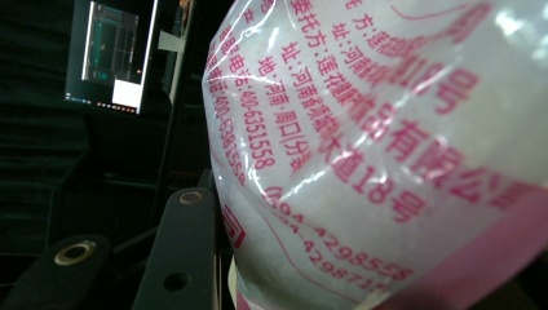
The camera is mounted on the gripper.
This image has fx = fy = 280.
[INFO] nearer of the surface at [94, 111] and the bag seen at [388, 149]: The bag seen at [388, 149].
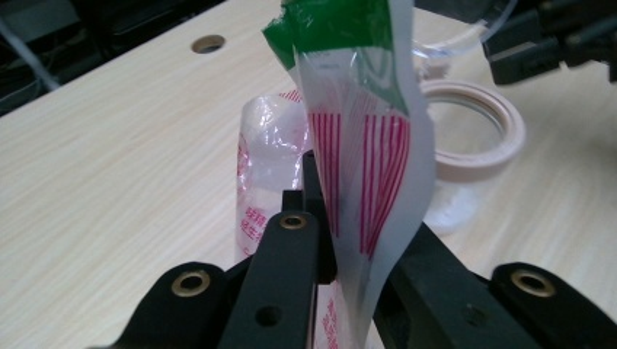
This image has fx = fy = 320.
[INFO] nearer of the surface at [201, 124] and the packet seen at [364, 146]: The packet seen at [364, 146].
